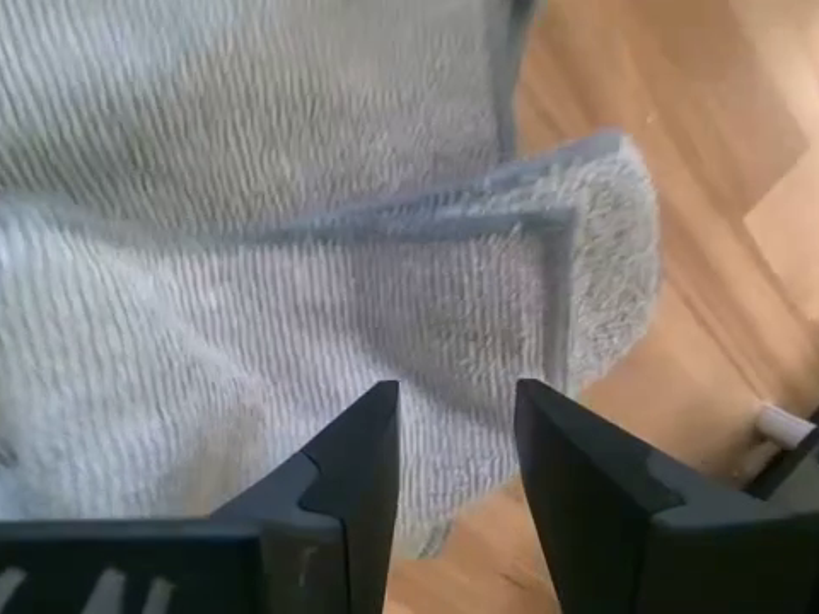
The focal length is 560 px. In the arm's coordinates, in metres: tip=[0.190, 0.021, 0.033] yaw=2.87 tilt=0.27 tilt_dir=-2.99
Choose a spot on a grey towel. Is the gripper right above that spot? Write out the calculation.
Grey towel: at (454, 410)
Going straight down, the gripper lands at: (417, 348)
Error right in the picture ≈ 0.010 m
Error up in the picture ≈ -0.016 m
Picture right, in the arm's axes = (cos(yaw), sin(yaw)) = (cos(2.87), sin(2.87)) = (-0.963, 0.268)
Picture up, in the arm's axes = (-sin(yaw), cos(yaw)) = (-0.268, -0.963)
Move = error right * picture right + error up * picture up = 0.010 * (-0.963, 0.268) + (-0.016) * (-0.268, -0.963) = (-0.005, 0.018) m
Target = tip + move = (0.190, 0.021) + (-0.005, 0.018) = (0.185, 0.039) m
Distance to move = sqrt((-0.005)^2 + 0.018^2) = 0.019 m
Lined up (within 0.02 m)? 0.019 < 0.02, so yes
